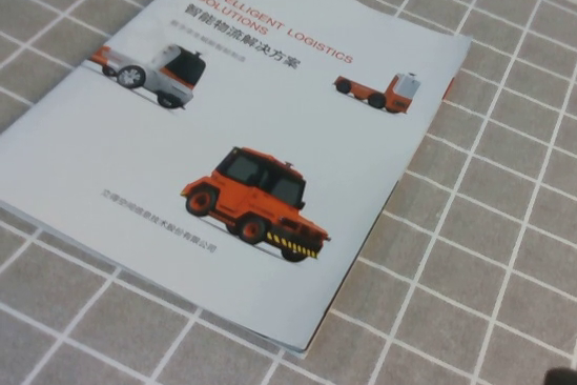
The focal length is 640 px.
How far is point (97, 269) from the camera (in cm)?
33.2
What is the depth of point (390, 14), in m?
0.502
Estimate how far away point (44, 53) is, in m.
0.408
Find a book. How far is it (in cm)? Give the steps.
Location: (223, 152)
Edges: (96, 50), (386, 199)
Span in pixels = sqrt((386 - 96)^2 + (199 - 50)^2) = 326 px
Actual span: about 21.1 cm
Depth = focal length * actual span / span in pixels = 640 * 21.1 / 326 = 41.4 cm
